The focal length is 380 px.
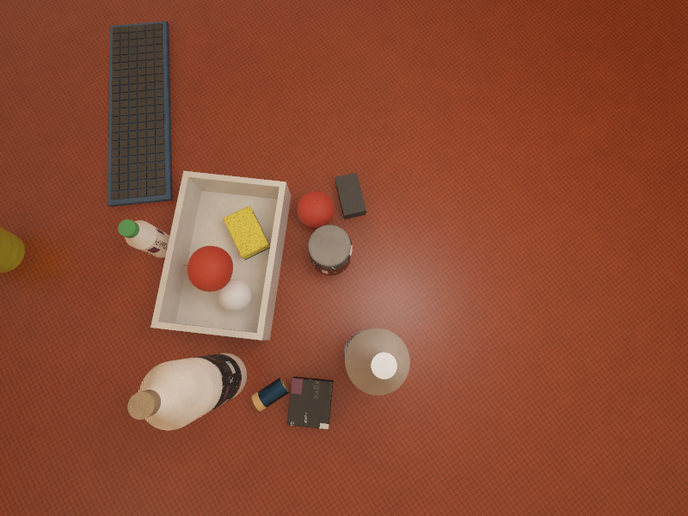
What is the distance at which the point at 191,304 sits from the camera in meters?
0.759

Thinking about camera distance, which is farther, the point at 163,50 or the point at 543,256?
the point at 163,50

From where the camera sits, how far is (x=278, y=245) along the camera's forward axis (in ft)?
2.384

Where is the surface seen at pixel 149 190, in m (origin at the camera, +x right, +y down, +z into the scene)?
(-0.403, -0.140, 0.791)

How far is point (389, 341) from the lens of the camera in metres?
0.496

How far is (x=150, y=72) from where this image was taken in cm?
84.6

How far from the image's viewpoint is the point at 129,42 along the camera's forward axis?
86.4 centimetres

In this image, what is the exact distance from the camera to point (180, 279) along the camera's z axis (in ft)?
2.462

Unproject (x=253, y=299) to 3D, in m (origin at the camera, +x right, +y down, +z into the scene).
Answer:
(-0.181, 0.083, 0.762)

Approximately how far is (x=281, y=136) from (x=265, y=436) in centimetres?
61.2

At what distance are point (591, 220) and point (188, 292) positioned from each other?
2.770 ft

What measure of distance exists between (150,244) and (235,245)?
0.156m

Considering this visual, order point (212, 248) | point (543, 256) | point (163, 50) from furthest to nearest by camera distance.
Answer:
point (163, 50) → point (543, 256) → point (212, 248)

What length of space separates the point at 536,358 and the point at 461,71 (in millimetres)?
642

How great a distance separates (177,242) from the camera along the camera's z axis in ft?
2.368

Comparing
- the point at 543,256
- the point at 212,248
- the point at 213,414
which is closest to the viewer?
the point at 212,248

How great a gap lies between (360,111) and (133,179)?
505 millimetres

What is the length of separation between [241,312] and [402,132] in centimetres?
51.3

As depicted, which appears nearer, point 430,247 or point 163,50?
point 430,247

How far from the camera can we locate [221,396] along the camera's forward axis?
58.7 cm

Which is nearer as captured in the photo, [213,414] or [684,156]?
[213,414]

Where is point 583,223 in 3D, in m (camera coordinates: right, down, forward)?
(0.503, -0.073, 0.802)

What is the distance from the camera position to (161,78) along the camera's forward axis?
0.843m
